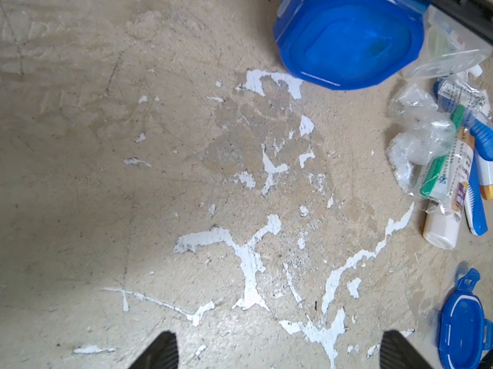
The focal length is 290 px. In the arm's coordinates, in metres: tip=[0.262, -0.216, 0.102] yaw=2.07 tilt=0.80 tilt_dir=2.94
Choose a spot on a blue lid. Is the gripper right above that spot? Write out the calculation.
Blue lid: pixel (348, 34)
Where the gripper would land: (197, 291)
Gap right in the picture ≈ 0.063 m
Gap up in the picture ≈ 0.138 m
Picture right, in the arm's axes = (cos(yaw), sin(yaw)) = (cos(2.07), sin(2.07)) = (-0.479, 0.878)
Picture up, in the arm's axes = (-sin(yaw), cos(yaw)) = (-0.878, -0.479)
Move = gap right × picture right + gap up × picture up = 0.063 × (-0.479, 0.878) + 0.138 × (-0.878, -0.479) = (-0.151, -0.011) m
New position = tip + move = (0.262, -0.216) + (-0.151, -0.011) = (0.111, -0.227) m
Distance to move = √((-0.151)² + (-0.011)²) = 0.151 m
Lined up (within 0.02 m)? 0.151 ≥ 0.02, so no
